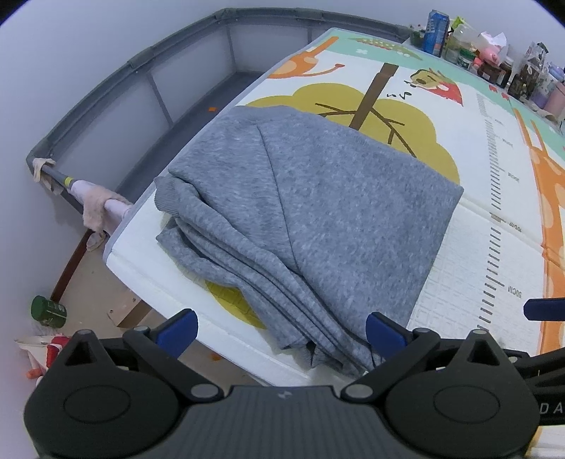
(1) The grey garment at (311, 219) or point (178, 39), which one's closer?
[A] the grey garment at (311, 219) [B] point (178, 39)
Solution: [A] the grey garment at (311, 219)
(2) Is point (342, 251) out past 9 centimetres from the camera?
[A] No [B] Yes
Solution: [B] Yes
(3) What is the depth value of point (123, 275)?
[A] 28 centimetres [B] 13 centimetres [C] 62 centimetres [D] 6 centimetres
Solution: [A] 28 centimetres
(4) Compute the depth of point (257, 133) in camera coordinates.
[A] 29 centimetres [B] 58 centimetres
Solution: [A] 29 centimetres
